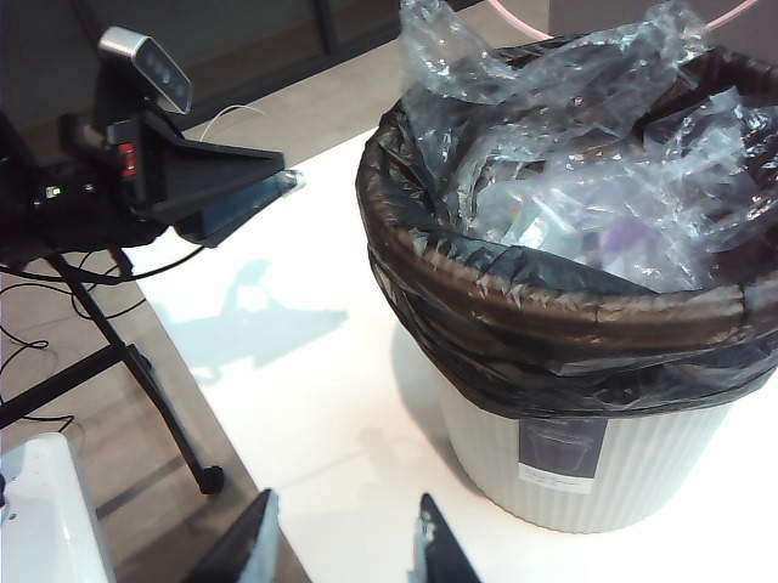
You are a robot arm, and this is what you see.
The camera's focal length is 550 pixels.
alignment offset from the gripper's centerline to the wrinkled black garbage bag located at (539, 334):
2.4 inches to the right, 1.7 inches down.
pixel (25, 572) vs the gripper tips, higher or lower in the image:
Lower.
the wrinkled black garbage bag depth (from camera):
8.3 inches.
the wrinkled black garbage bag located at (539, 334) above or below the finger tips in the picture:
Above.
